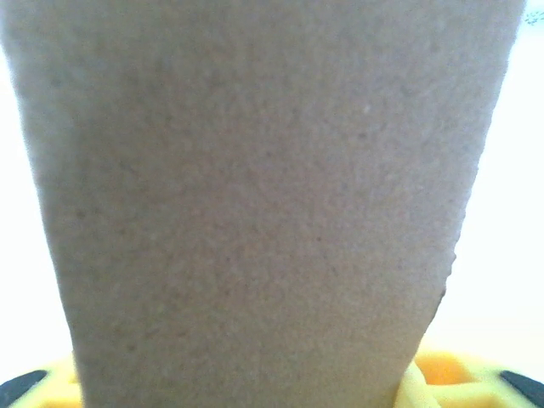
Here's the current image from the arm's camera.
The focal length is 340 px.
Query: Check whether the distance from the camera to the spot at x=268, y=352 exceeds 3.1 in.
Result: Nope
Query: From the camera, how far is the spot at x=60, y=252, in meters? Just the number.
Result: 0.044
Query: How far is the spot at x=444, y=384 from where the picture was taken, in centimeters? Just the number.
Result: 6.0
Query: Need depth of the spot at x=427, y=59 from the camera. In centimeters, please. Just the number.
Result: 4.8
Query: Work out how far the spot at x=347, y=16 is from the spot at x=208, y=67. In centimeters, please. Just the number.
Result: 1.9
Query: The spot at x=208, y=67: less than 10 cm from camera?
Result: Yep
